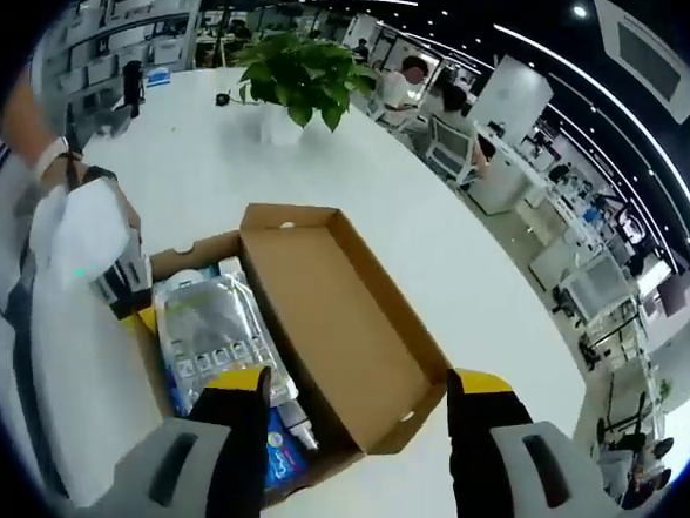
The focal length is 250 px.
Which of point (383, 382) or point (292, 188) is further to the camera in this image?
point (292, 188)

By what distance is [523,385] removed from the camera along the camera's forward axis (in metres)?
0.383

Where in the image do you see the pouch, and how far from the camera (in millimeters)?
[210,340], 217 millimeters

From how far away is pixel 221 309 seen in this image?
23.8 cm

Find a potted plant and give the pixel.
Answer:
(298, 74)

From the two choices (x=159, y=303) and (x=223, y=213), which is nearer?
(x=159, y=303)

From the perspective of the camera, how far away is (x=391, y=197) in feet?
2.068

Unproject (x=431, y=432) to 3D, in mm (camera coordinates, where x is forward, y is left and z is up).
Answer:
(286, -128, -259)

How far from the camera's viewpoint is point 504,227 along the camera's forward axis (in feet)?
8.104

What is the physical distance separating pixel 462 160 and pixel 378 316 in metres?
2.339

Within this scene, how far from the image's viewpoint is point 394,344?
1.008ft

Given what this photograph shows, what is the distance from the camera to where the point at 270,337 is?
0.243 m

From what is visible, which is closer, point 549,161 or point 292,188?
point 292,188

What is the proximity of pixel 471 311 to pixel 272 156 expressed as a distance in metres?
0.599

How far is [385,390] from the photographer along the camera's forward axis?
254 mm

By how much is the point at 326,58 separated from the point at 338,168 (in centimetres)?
30.7

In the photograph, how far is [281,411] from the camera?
0.212 meters

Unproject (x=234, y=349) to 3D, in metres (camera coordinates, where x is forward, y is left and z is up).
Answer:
(0.221, 0.112, -0.091)

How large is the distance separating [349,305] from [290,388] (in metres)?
0.131
